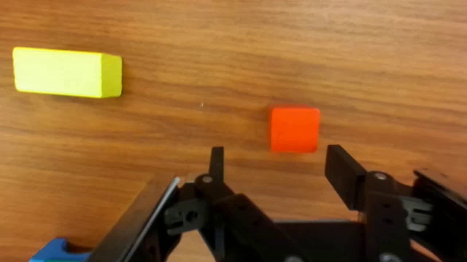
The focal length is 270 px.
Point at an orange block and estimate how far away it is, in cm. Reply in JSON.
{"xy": [294, 118], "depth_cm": 16.9}
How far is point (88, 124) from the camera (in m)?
0.214
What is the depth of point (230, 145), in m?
0.208
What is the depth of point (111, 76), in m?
0.191
